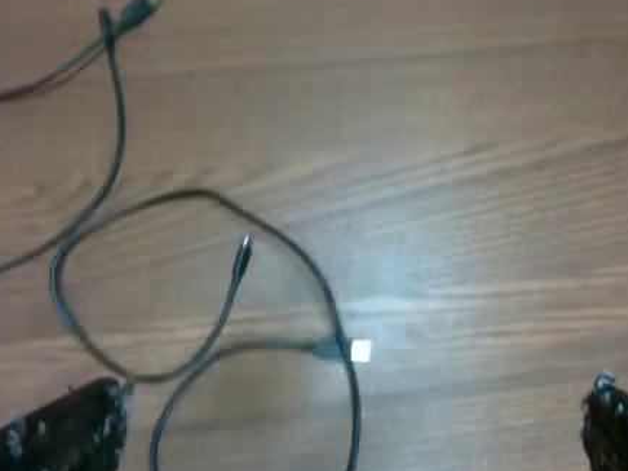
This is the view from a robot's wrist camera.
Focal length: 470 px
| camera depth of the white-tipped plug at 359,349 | 14 inches. |
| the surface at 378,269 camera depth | 15 inches. |
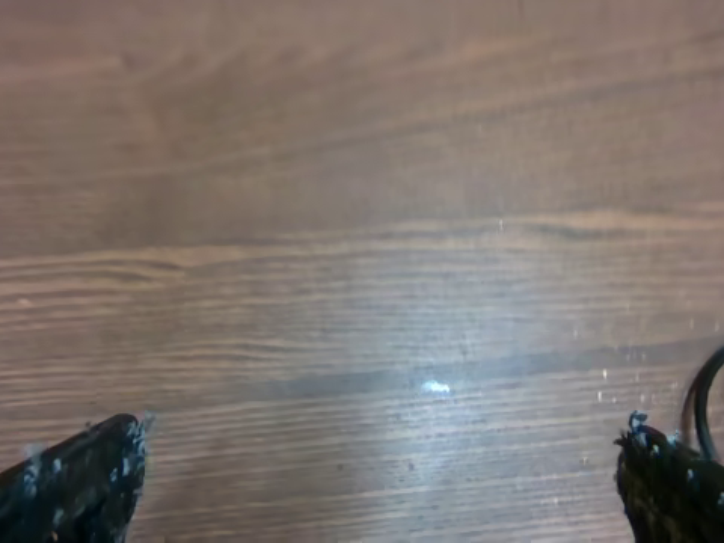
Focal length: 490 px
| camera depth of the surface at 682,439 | 8 inches. |
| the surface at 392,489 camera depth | 8 inches. |
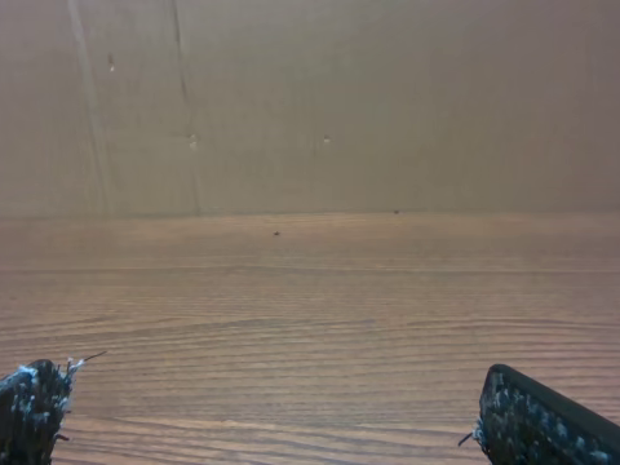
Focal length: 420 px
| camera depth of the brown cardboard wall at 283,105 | 23 inches. |
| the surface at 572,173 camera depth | 24 inches. |
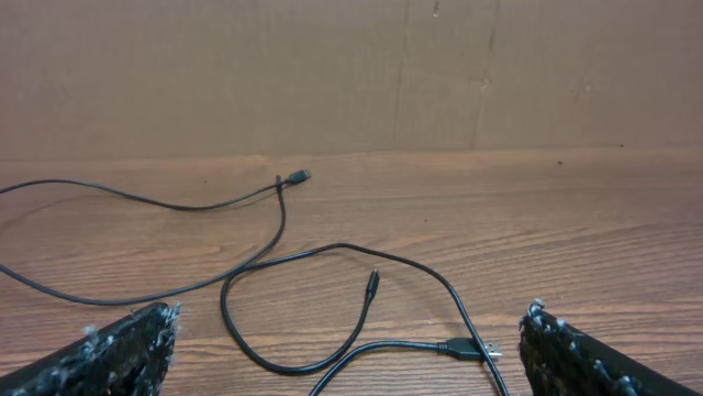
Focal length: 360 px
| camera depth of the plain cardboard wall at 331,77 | 22 inches. |
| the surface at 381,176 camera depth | 21 inches. |
